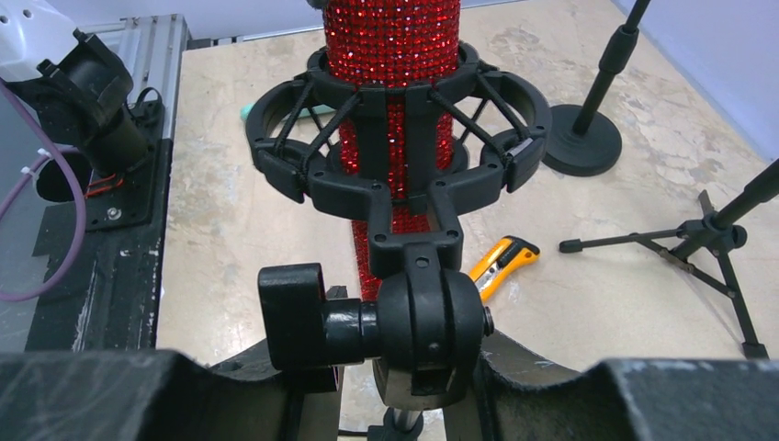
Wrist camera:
| sideways move to the yellow utility knife @ (514,253) | 12 centimeters to the right |
| L/R of the small stand @ (585,140) w.r.t. gripper | Right |
| jaw tip to the sparkly red microphone @ (393,41) distance | 9 centimeters |
